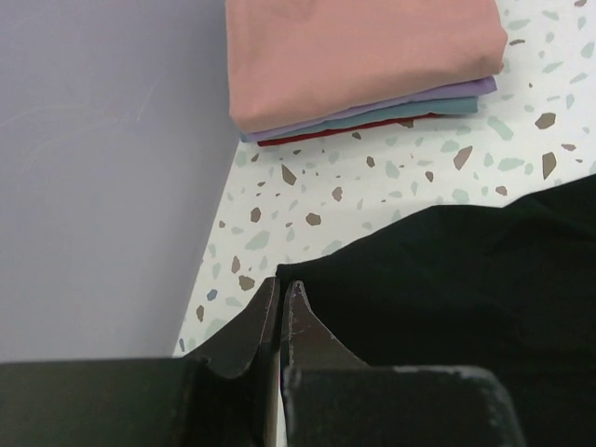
If I'm looking through this camera, how far away is pixel x=130, y=413, in cm? Leave out the unit.
3
How far from the camera would you say pixel x=73, y=267 is, in cm? Leave out the unit.
34
how much further back is pixel x=311, y=223 compared to pixel x=441, y=242
I need it in cm. Leave out the unit.
7
How far does pixel x=330, y=114 lie from the point of view of this shot, in cm? Leave out the unit.
35
Say the depth of pixel x=548, y=365. I need it in cm. Leave out the unit.
29
I need the actual distance from pixel x=548, y=365 to pixel x=441, y=242, not the on-screen one. I need it in cm. Leave out the unit.
13
